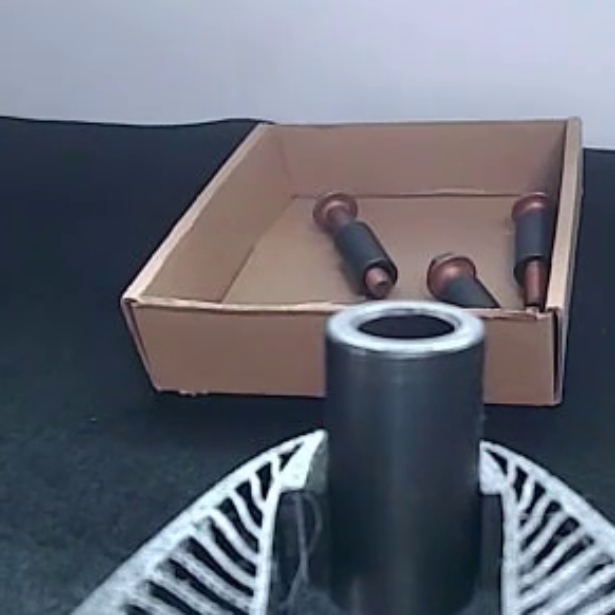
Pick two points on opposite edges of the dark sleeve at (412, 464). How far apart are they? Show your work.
Real size ≈ 1.9 cm
Edges: (327, 460), (477, 468)
Apparent size = √((477 - 327)² + (468 - 460)²) = 150 px
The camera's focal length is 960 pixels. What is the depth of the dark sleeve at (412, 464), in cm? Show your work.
Distance = focal length × real size / apparent size = 960 × 1.9 / 150 = 12.2 cm
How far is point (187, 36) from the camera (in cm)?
55.7
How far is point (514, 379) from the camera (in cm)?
33.8
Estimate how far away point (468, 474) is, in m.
0.122
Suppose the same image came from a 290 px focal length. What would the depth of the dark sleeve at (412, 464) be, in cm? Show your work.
Distance = focal length × real size / apparent size = 290 × 1.9 / 150 = 3.7 cm
